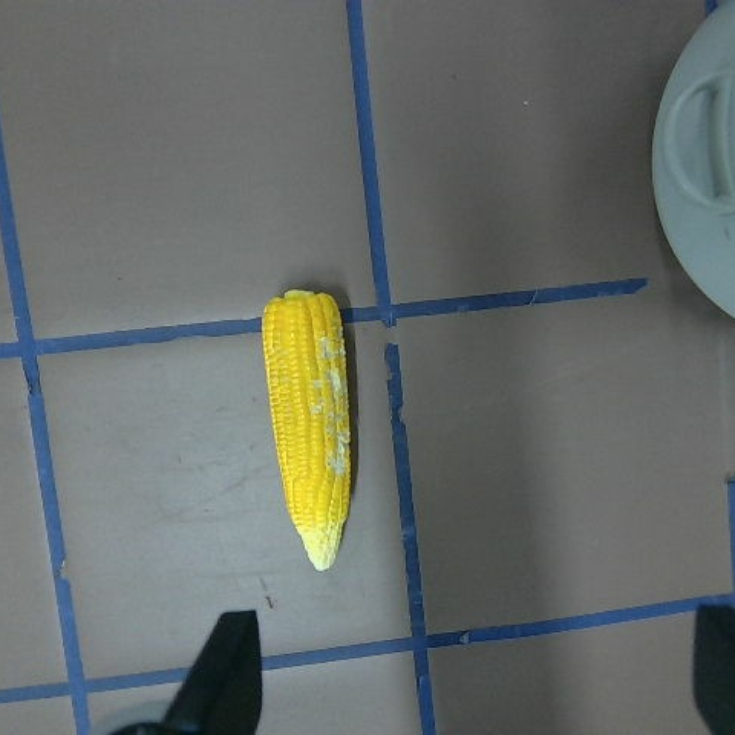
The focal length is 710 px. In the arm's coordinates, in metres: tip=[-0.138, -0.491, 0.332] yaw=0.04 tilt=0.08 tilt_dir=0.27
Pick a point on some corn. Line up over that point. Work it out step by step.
Corn: pixel (300, 322)
Where the gripper would land: (395, 409)
Error right in the image ≈ -0.061 m
Error up in the image ≈ 0.063 m
Image right, in the arm's axes = (cos(yaw), sin(yaw)) = (cos(0.04), sin(0.04)) = (0.999, 0.040)
Image up, in the arm's axes = (-sin(yaw), cos(yaw)) = (-0.040, 0.999)
Move = error right × image right + error up × image up = -0.061 × (0.999, 0.040) + 0.063 × (-0.040, 0.999) = (-0.063, 0.060) m
Target = tip + move = (-0.138, -0.491) + (-0.063, 0.060) = (-0.201, -0.431) m
Distance to move = √((-0.063)² + 0.060²) = 0.087 m
Lined up before the move (within 0.02 m)? 0.087 ≥ 0.02, so no
